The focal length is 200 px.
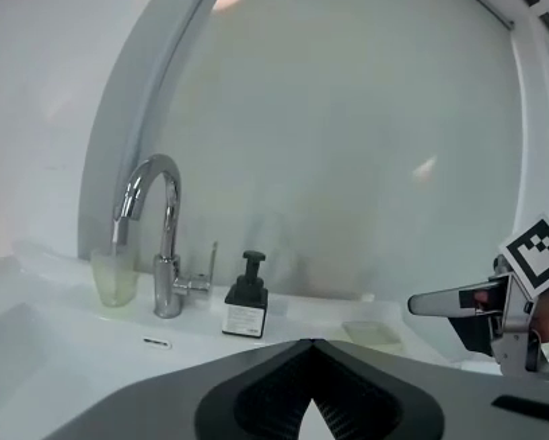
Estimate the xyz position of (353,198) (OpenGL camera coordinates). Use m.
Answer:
(0.221, 0.064, -0.546)

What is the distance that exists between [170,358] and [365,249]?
541 millimetres

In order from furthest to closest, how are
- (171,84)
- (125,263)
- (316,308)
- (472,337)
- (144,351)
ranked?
1. (171,84)
2. (316,308)
3. (125,263)
4. (144,351)
5. (472,337)

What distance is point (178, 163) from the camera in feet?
1.730

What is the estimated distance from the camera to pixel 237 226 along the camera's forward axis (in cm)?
53.9

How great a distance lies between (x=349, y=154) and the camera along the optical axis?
1.771 feet

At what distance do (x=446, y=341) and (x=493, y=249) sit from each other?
1.564 feet

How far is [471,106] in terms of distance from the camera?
551 mm

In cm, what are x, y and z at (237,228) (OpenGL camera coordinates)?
(-9.8, -2.1, -53.9)

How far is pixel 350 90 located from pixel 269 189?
387mm

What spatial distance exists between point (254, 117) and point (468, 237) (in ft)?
2.881

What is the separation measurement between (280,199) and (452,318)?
452 mm

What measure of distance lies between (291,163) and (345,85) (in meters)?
0.301

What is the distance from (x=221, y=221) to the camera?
53.8 centimetres

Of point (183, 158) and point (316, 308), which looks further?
point (183, 158)

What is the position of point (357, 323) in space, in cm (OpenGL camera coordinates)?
(17.9, -23.1, -39.0)

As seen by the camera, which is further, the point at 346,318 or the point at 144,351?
the point at 346,318

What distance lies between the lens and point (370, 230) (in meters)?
0.553

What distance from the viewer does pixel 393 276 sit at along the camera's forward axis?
0.566 meters

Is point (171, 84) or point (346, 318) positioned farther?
point (171, 84)

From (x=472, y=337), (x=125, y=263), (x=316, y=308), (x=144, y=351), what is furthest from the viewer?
(x=316, y=308)

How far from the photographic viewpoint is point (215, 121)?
52.5 cm

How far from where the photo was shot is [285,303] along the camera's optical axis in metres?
0.391
